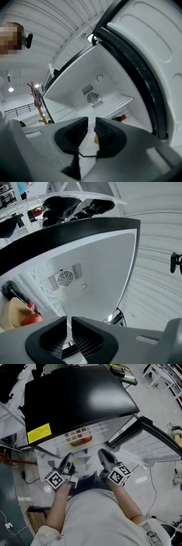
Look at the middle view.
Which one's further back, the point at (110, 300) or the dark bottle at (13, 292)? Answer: point at (110, 300)
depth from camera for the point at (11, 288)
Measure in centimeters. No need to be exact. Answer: 15
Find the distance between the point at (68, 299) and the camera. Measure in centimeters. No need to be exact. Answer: 41
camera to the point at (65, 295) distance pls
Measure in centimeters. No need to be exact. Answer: 38
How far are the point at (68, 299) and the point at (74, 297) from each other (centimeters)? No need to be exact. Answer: 4
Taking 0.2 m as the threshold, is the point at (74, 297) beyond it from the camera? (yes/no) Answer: Yes
